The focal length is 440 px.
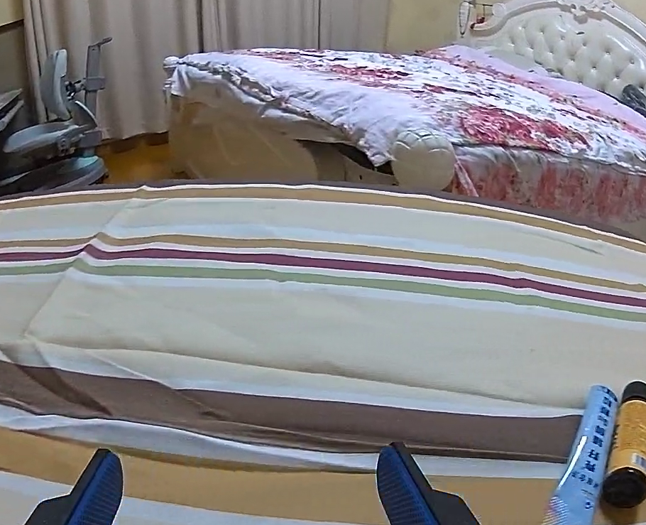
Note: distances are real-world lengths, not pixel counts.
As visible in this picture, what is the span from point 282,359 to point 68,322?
12.5 centimetres

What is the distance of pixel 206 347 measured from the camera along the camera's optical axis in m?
0.208

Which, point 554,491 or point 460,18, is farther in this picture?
point 460,18

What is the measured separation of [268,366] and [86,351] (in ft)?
0.313

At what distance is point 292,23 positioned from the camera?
2.696 meters

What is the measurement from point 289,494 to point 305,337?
9.0 centimetres

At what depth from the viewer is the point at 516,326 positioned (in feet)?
0.802

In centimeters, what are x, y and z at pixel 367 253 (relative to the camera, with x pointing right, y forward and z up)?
(3.0, 29.8, 0.6)

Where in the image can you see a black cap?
(639,391)

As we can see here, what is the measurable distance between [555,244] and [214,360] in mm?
306

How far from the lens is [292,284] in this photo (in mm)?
260

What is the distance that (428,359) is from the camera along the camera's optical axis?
0.214 metres

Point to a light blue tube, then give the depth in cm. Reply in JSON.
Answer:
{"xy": [581, 468], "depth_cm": 15.1}

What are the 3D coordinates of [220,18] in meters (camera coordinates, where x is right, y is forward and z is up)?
(-0.567, 2.427, 1.587)

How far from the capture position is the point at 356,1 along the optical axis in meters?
2.811

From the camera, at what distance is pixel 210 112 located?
4.813ft

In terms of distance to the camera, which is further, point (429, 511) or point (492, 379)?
point (492, 379)

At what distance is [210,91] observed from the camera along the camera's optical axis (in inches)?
53.27

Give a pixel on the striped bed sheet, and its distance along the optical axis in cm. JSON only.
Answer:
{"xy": [243, 322], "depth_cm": 22.7}
